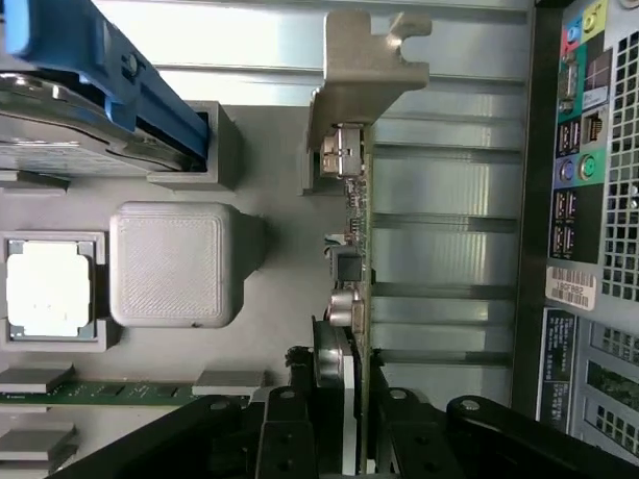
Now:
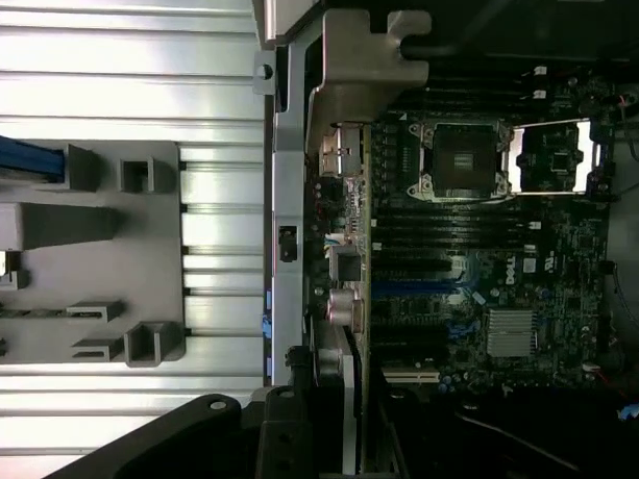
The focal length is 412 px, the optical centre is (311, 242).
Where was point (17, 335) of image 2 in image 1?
[97, 422]
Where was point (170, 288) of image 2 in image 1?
hidden
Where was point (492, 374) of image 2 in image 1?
out of view
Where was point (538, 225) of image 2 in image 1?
out of view
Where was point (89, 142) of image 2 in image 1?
[228, 109]
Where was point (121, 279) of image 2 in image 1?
[270, 336]
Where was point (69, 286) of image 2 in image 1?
[185, 345]
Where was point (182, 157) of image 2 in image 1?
[378, 139]
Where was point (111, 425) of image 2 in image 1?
out of view
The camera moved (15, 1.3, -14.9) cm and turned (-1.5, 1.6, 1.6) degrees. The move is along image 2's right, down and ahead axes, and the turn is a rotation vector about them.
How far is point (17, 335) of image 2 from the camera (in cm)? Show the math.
Same point in image 1: (97, 422)
Lens distortion: small
Without the rotation = (97, 422) rotated by (1.5, -1.6, -1.6) degrees = (90, 418)
Parallax in y = 418 − 335 = 83 px
Pixels from centre = 418 − 242 = 176 px
Depth = (focal length × move down − pixels from centre × move ahead) ÷ parallax = (412 × 1.3 − 176 × (-14.9)) ÷ 83 = (535.6 − (-2622.4)) ÷ 83 = 3158 ÷ 83 = 38.0 cm
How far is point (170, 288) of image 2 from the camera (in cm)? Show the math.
Same point in image 1: hidden, so can't triangulate
Depth ≈ 38.7 cm
